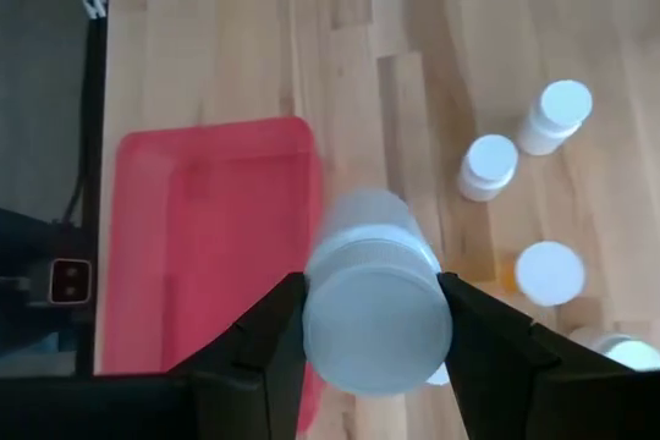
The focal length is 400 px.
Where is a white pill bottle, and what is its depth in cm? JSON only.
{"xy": [377, 311], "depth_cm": 8.9}
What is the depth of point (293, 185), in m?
0.397
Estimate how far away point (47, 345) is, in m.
0.420
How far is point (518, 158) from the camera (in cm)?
36.1
